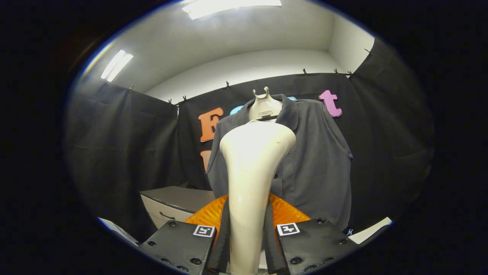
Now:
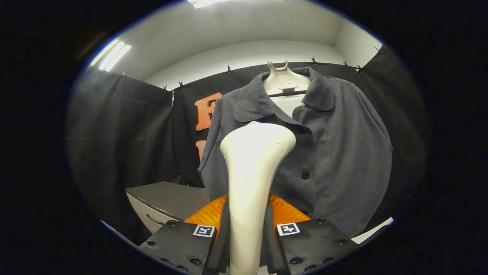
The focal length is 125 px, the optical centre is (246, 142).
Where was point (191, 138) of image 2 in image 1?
[196, 149]
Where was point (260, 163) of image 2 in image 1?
moved
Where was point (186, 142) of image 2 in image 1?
[191, 152]
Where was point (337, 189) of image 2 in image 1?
[299, 186]
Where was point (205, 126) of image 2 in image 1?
[208, 138]
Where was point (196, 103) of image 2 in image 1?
[199, 117]
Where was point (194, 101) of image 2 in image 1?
[197, 114]
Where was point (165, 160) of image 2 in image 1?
[173, 168]
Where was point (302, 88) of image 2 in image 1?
[275, 114]
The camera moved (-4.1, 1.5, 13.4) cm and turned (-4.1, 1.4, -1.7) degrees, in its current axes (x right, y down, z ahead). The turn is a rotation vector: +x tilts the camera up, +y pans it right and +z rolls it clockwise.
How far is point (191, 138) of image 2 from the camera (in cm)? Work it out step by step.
In image 1: (196, 149)
Lens distortion: small
Without the rotation = (196, 149) rotated by (4.1, -1.4, 1.7) degrees = (192, 139)
Parallax in x = 192 − 191 = 1 px, too small to triangulate
Estimated depth ≈ 107.3 cm
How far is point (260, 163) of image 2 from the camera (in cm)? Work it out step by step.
In image 1: it moved, so can't triangulate
Estimated depth ≈ 11.7 cm
